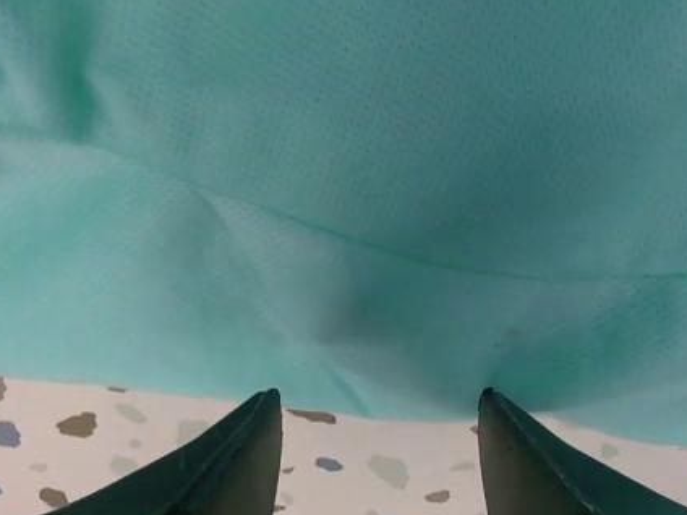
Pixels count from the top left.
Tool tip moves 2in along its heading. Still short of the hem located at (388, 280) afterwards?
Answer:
no
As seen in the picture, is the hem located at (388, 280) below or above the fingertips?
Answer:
above
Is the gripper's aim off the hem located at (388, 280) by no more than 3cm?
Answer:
yes
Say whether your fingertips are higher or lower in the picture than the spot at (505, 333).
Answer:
lower
